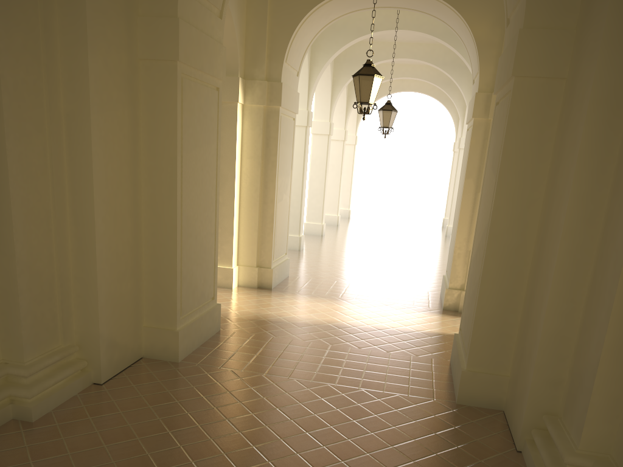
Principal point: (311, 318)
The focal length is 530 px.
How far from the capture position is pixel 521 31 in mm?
5175

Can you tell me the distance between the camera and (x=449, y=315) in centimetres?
1015

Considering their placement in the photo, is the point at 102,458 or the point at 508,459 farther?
the point at 508,459

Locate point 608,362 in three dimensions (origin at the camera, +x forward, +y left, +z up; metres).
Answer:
(4.16, -2.32, -0.34)

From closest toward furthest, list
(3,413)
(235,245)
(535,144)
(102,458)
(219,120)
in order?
(102,458), (3,413), (535,144), (219,120), (235,245)

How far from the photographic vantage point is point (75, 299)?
19.2ft

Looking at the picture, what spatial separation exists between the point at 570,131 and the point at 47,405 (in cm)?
564

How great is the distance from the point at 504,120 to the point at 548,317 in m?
2.21

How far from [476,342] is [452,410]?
32.5 inches

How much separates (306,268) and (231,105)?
15.5ft

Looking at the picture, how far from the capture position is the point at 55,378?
549cm

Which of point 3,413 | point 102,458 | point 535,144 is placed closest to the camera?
point 102,458

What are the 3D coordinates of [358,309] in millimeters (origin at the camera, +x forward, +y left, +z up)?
(10045, -889, 163)

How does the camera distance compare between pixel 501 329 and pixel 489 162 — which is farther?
pixel 489 162

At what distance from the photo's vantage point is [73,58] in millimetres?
5137

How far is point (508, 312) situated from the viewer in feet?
19.5

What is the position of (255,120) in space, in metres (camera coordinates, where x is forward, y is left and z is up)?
(10.24, 1.08, 3.80)

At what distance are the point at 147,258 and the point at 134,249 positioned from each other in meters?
0.25

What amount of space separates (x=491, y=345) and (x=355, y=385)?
66.1 inches

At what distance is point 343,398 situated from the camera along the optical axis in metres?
6.19

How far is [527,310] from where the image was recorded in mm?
5641

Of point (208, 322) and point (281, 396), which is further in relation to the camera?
point (208, 322)

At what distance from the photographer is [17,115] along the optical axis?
4768 millimetres
